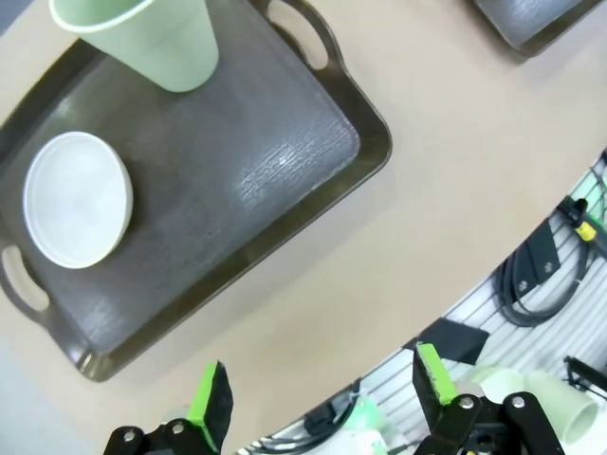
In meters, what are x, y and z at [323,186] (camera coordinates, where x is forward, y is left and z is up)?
(0.301, -0.023, 0.043)

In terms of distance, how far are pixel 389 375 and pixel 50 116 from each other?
575mm

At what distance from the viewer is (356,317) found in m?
0.334

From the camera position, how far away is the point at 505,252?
350mm

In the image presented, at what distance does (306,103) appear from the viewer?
28.8cm

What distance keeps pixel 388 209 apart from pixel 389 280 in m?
0.070

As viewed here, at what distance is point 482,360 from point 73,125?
2.188 feet

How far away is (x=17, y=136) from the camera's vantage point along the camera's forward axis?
24.9 cm

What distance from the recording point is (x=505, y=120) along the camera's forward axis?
0.330 metres

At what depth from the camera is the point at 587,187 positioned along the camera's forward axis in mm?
509

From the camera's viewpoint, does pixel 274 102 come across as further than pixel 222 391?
Yes

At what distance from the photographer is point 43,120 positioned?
25.2 centimetres

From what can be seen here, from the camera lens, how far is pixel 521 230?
0.351 metres

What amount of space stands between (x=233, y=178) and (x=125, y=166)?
0.322ft

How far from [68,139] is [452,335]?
1.860 ft

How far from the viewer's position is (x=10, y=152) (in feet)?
0.819

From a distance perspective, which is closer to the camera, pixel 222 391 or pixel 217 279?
pixel 222 391

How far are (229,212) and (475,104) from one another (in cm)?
28.1

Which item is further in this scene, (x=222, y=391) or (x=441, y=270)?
(x=441, y=270)

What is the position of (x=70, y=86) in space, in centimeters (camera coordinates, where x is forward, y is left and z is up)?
(25.1, 21.3, 13.9)

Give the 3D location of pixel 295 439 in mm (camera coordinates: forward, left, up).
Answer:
(442, 4, -298)
